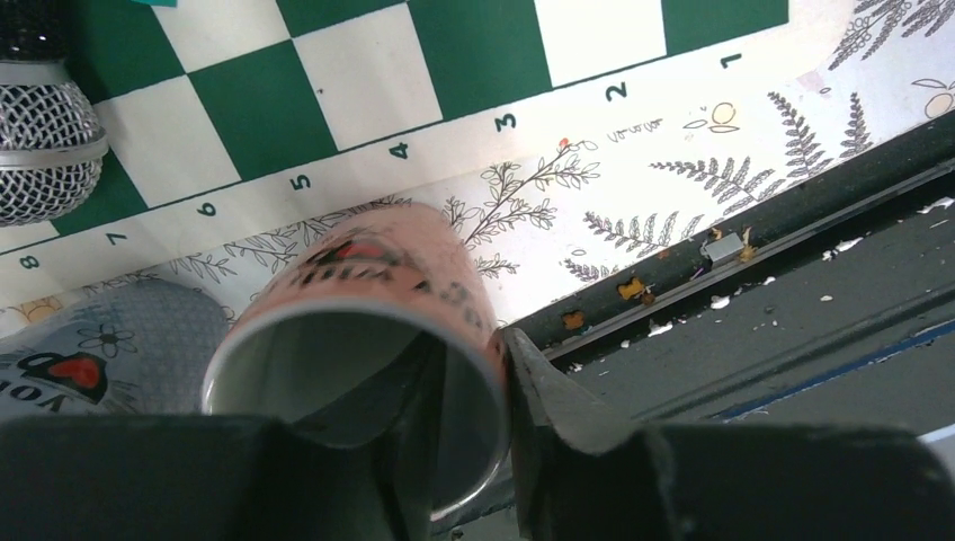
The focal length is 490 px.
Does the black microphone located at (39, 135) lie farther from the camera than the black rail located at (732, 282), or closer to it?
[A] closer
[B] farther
A
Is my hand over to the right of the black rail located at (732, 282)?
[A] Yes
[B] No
B
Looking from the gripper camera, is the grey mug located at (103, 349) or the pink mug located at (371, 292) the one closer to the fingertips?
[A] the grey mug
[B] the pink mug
B
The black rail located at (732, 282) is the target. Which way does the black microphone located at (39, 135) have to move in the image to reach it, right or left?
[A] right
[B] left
A
